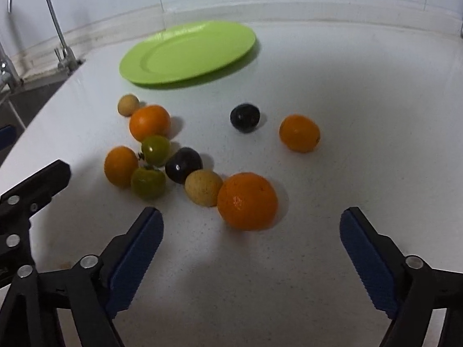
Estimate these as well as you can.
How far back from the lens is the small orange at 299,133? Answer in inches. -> 8 inches
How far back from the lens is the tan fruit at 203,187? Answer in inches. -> 7 inches
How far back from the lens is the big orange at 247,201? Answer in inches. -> 6 inches
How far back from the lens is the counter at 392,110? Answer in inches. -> 10 inches
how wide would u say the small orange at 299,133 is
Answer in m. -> 0.04 metres
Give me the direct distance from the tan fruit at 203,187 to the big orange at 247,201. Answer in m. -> 0.04 metres
